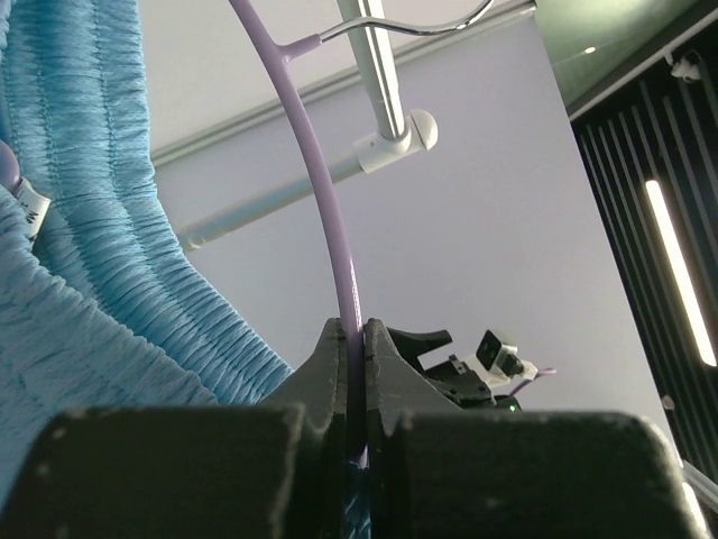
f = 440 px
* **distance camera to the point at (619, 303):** 951 mm
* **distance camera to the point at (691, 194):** 2465 mm
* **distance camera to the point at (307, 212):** 964 mm
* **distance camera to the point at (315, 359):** 102 mm
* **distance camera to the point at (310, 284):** 976 mm
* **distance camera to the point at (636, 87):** 2480 mm
